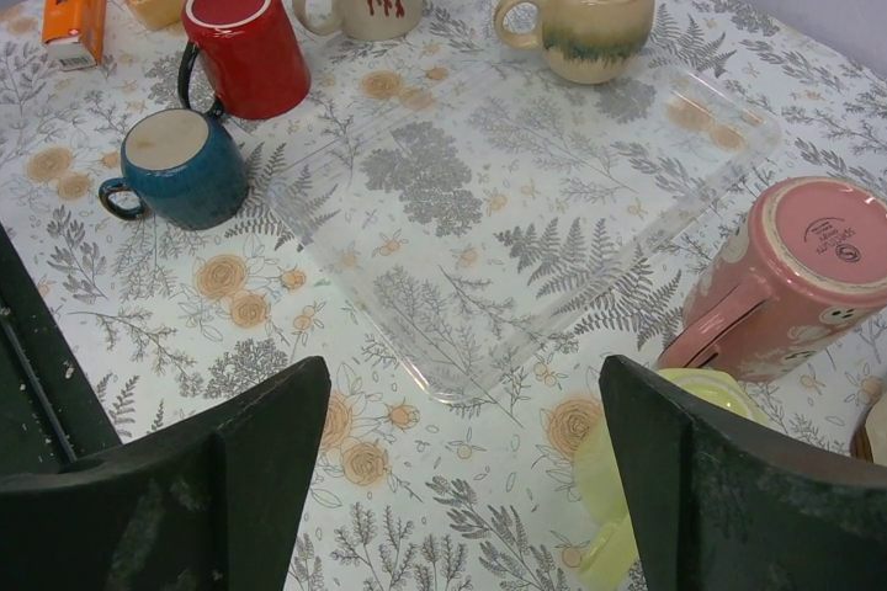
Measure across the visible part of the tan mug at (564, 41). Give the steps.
Actual size: about 12.2 cm
Endpoints: (504, 41), (644, 41)
Size in pixels = 644 - 504 = 140 px
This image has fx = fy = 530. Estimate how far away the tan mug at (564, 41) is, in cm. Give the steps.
Depth = focal length * actual size / size in pixels = 530 * 12.2 / 140 = 46.2 cm
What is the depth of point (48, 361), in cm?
38.1
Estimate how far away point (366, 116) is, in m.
0.489
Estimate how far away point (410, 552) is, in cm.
31.8
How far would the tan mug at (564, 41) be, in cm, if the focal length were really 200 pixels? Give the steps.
Depth = focal length * actual size / size in pixels = 200 * 12.2 / 140 = 17.4 cm
